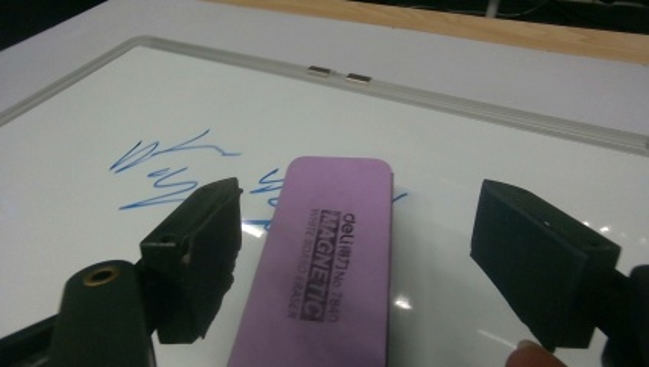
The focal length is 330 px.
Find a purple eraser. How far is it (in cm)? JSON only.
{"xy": [314, 321], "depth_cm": 11.1}
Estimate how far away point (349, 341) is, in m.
0.107
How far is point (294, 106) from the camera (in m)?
0.238
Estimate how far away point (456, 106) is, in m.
0.221
